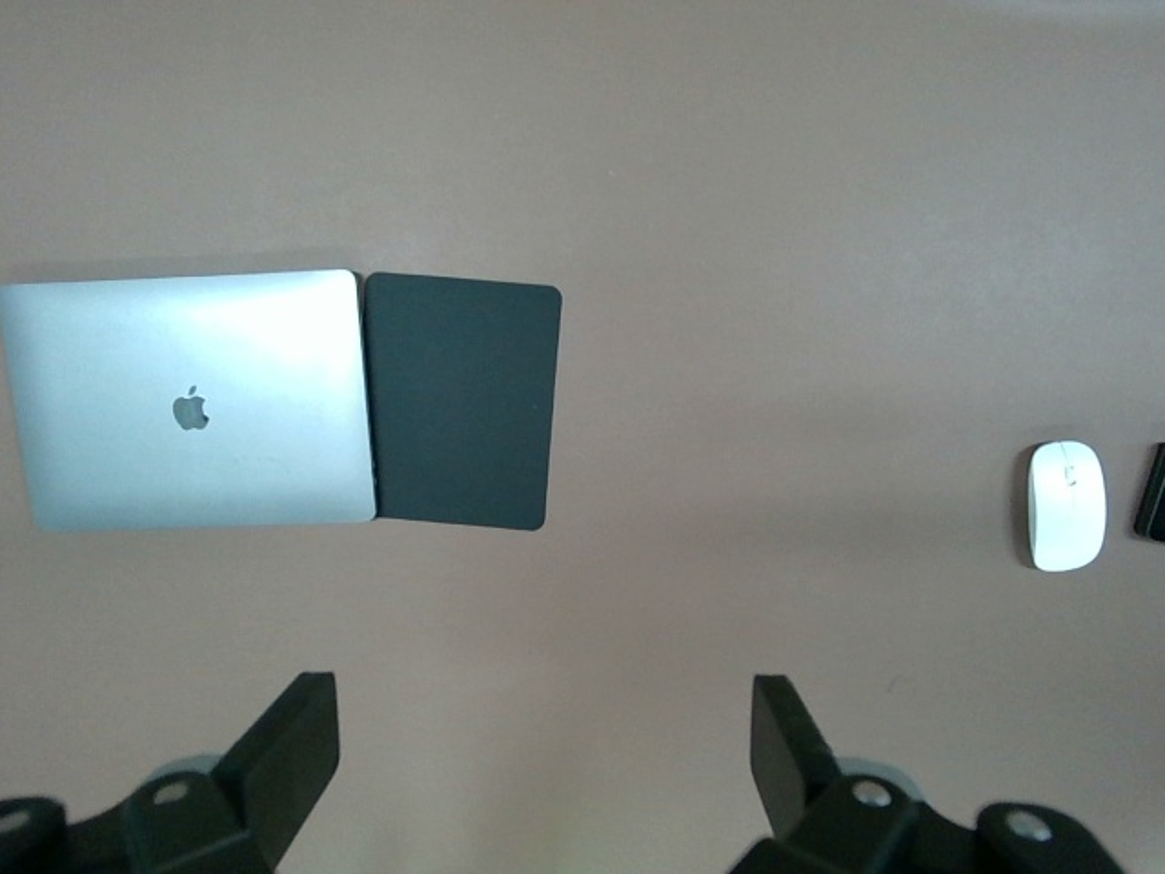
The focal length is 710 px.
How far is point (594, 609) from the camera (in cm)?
62.6
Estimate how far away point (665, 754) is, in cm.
64.7
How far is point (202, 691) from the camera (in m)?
0.644
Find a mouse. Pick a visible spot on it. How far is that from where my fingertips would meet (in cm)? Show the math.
Where the fingertips would meet: at (544, 711), depth ≈ 16.4 cm
Mouse: at (1065, 477), depth ≈ 57.7 cm
Ahead = object depth - fingertip depth = 57.7 - 16.4 = 41.3 cm
Right of the fingertips ≈ 40.4 cm
Down from the fingertips ≈ -3.5 cm
Total distance = √(ahead² + right² + down²) = √(41.3² + 40.4² + (-3.5)²) = 57.9 cm
